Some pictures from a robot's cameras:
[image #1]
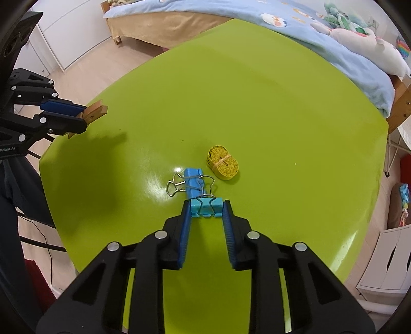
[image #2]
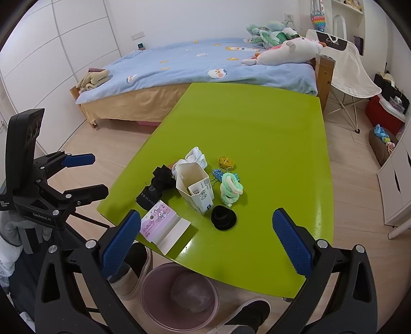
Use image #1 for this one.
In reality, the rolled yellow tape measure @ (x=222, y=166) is 21mm wide.
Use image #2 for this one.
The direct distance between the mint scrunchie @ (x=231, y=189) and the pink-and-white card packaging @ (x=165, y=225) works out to 115mm.
